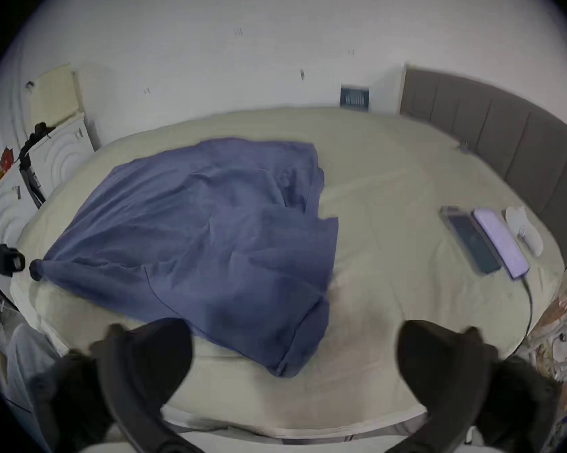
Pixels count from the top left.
Who's closer to the camera, point (391, 386) or point (187, 118)? point (391, 386)
Who's closer to the camera, point (163, 284) or point (156, 229)? point (163, 284)
Who's closer to the camera, point (279, 304) or point (314, 366)? point (314, 366)
How far does point (376, 312) lie from the point of view of this shot? Give it in centimeters. 16.4 centimetres
What is the direct line distance between point (187, 118) and point (314, 366)? Give it in centimeters. 132.5 centimetres
How far is it from point (391, 386) over to point (156, 229)? Give it in centimeters. 36.6 centimetres
